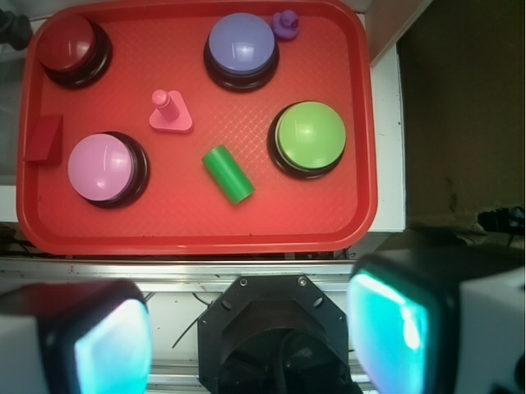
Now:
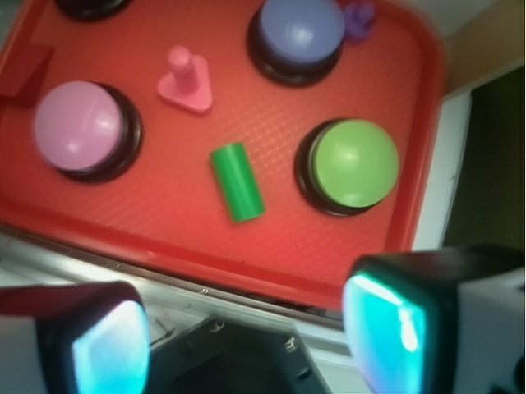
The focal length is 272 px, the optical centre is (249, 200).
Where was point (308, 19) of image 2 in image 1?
[244, 39]
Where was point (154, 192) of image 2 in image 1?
[169, 201]
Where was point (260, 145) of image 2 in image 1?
[238, 143]
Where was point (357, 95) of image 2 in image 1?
[301, 83]
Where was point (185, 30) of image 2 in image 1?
[156, 74]
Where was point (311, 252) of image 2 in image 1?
[300, 212]
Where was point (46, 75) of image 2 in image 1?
[62, 138]
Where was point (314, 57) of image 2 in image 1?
[257, 66]
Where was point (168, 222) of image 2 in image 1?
[185, 220]
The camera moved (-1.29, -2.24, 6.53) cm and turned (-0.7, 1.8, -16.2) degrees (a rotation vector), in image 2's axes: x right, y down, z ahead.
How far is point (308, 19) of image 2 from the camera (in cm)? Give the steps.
In image 1: (244, 39)
Lens distortion: too large to triangulate
Estimated depth ≈ 20.3 cm
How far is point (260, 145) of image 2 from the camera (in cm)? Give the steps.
In image 1: (238, 143)
Lens distortion: small
Corrected for the turn = (238, 143) rotated by (0.7, -1.8, 16.2) degrees = (246, 138)
Parallax in x = 246 - 260 = -14 px
Pixels from centre = 246 - 249 = -3 px
Depth = (focal length × move right - pixels from centre × move ahead) / parallax = (272 × (-1.29) - (-3) × 6.53) / (-14) = (-350.88 - (-19.59)) / (-14) = -331.29 / (-14) = 23.7 cm
